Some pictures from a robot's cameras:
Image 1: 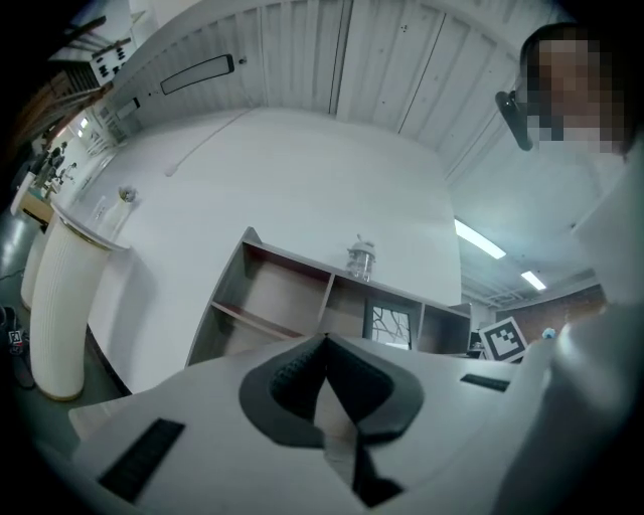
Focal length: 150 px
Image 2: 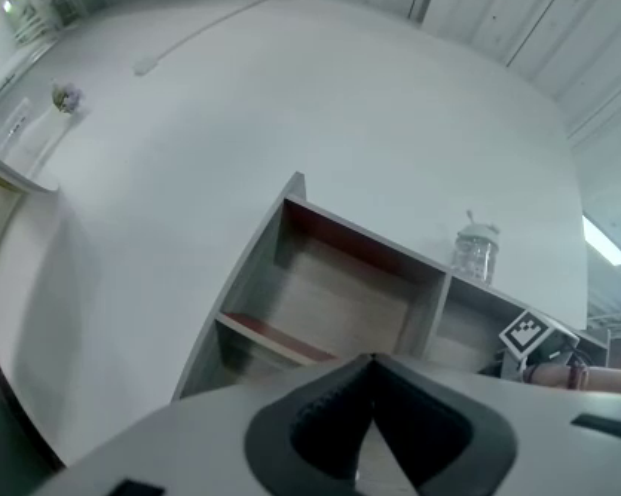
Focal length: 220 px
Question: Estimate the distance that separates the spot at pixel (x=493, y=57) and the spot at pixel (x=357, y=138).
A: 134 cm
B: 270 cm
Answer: A

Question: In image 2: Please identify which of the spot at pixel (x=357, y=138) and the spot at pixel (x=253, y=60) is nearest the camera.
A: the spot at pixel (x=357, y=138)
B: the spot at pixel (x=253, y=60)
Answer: A

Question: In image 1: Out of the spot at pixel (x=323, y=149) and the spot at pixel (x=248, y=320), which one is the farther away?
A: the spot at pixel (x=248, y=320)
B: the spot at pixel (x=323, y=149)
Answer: B

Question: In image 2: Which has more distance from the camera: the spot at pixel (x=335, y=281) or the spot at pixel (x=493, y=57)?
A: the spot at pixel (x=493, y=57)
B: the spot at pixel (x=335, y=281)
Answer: A

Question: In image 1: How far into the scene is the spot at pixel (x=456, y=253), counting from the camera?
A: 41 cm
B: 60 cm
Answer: B

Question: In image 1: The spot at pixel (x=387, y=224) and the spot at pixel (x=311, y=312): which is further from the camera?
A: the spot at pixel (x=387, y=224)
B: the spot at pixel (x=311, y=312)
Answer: A

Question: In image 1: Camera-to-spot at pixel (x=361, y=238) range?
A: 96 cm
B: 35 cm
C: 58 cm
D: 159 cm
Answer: C

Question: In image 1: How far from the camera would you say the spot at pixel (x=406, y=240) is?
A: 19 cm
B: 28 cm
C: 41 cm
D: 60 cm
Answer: D

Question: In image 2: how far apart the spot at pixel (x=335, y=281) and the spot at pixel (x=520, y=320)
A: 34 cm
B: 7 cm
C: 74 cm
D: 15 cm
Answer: A

